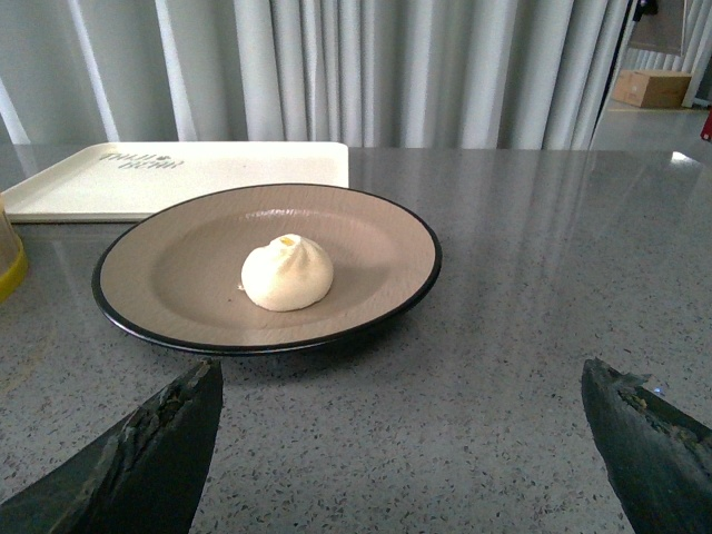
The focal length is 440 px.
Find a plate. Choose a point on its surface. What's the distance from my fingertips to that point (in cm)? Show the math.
Where the fingertips would meet: at (391, 371), depth: about 10.0 cm
Plate: at (167, 278), depth: about 30.3 cm
Forward = object depth - fingertip depth = 30.3 - 10.0 = 20.3 cm
Right of the fingertips: about -13.8 cm
Down from the fingertips: about -1.8 cm
Total distance = sqrt(forward^2 + right^2 + down^2) = sqrt(20.3^2 + (-13.8)^2 + (-1.8)^2) = 24.6 cm
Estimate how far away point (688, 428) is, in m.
0.075
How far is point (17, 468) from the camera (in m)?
0.206
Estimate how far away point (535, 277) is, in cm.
36.2
